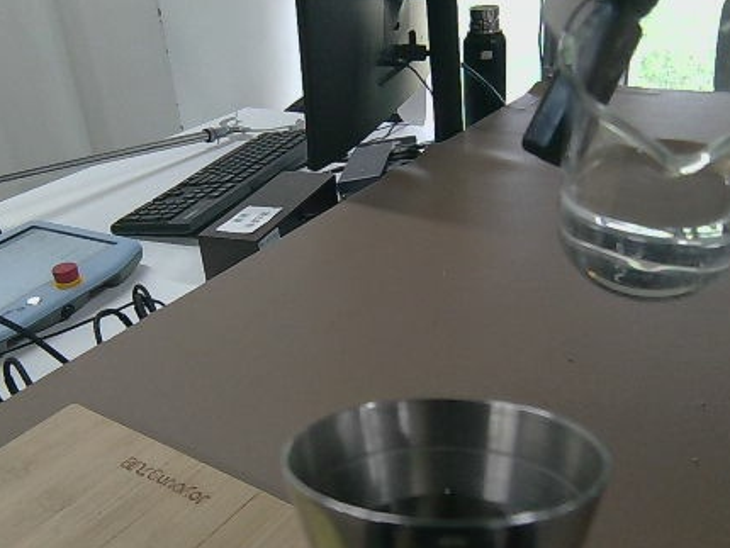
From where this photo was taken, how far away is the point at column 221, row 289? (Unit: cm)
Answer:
71.5
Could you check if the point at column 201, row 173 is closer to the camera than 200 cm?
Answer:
Yes
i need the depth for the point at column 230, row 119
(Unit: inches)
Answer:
63.8
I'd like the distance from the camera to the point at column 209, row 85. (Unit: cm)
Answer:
240.3
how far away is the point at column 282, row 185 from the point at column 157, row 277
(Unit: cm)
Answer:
20.9
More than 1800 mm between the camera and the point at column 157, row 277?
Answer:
No
